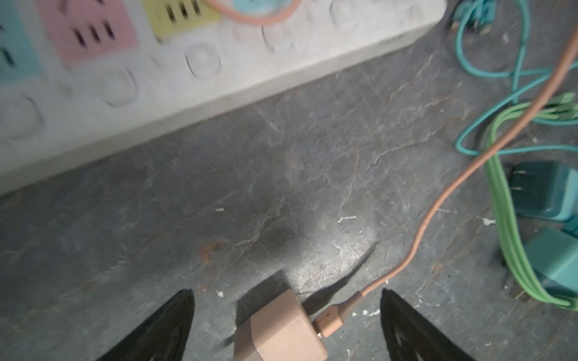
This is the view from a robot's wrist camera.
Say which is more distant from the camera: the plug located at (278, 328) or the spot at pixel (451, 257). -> the spot at pixel (451, 257)
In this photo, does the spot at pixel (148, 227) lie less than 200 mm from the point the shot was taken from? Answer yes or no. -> yes
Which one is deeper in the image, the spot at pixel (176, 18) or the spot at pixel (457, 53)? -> the spot at pixel (457, 53)
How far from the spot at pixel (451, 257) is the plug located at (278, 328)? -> 154 mm
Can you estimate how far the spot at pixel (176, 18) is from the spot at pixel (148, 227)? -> 111 mm
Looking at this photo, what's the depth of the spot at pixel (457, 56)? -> 165 mm
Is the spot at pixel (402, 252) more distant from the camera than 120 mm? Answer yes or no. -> yes
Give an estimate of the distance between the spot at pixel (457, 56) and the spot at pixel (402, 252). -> 156 mm
